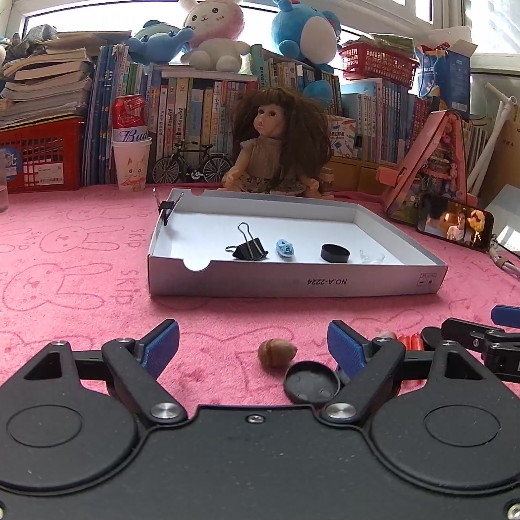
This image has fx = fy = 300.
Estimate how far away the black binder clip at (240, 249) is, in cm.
32.0
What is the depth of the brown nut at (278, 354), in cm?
18.6
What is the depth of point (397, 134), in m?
0.707
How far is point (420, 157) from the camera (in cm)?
47.9
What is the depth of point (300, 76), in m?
0.620
